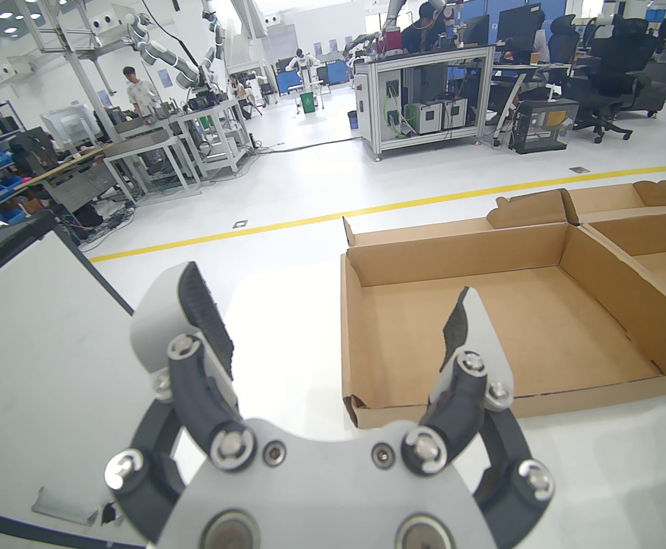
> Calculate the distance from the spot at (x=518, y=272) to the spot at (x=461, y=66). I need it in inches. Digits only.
138.6
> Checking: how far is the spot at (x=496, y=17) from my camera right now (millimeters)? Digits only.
2579
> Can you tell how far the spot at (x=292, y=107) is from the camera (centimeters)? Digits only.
585.4
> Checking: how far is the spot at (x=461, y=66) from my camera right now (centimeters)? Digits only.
274.4
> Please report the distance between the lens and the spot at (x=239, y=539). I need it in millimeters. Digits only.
44
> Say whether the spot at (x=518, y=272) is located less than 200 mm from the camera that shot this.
No
